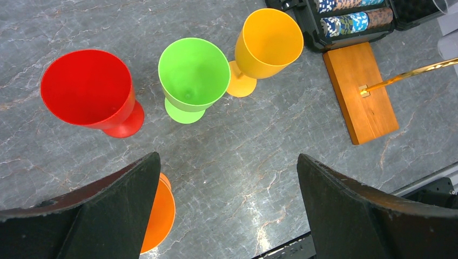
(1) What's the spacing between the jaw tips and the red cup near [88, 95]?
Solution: 25.5 cm
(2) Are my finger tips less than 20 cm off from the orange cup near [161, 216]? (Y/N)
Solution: Y
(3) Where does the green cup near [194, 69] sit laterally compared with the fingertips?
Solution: left 5.2 cm
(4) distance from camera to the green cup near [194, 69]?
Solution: 33.9 cm
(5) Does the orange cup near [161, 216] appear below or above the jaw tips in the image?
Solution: below
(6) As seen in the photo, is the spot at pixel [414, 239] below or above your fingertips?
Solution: below
